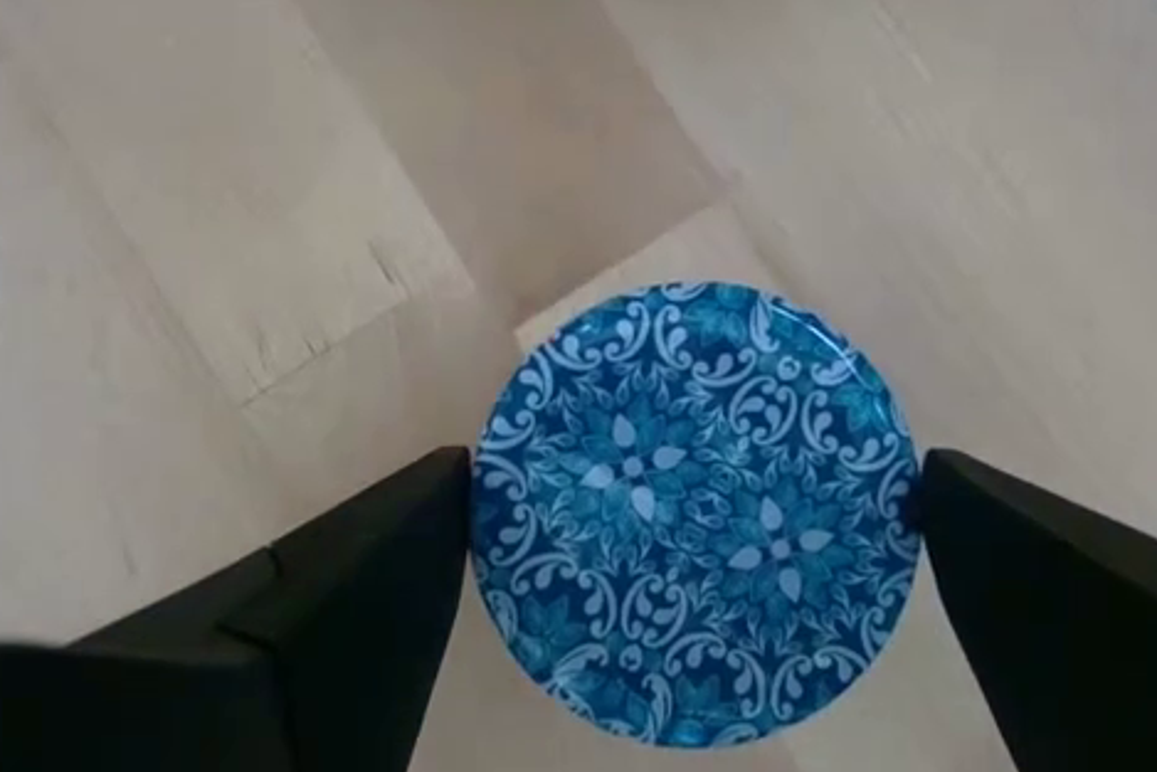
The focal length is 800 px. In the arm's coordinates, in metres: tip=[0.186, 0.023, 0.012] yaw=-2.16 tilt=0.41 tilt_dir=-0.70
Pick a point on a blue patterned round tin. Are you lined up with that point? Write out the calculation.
Blue patterned round tin: pixel (696, 501)
Going straight down, the gripper lands at: (707, 482)
Error right in the picture ≈ -0.002 m
Error up in the picture ≈ -0.002 m
Picture right, in the arm's axes = (cos(yaw), sin(yaw)) = (cos(-2.16), sin(-2.16)) = (-0.556, -0.831)
Picture up, in the arm's axes = (-sin(yaw), cos(yaw)) = (0.831, -0.556)
Move = error right × picture right + error up × picture up = -0.002 × (-0.556, -0.831) + (-0.002) × (0.831, -0.556) = (-0.001, 0.003) m
Goal = tip + move = (0.186, 0.023) + (-0.001, 0.003) = (0.185, 0.026) m
Distance to move = √((-0.001)² + 0.003²) = 0.003 m
Lined up (within 0.02 m)? 0.003 < 0.02, so yes
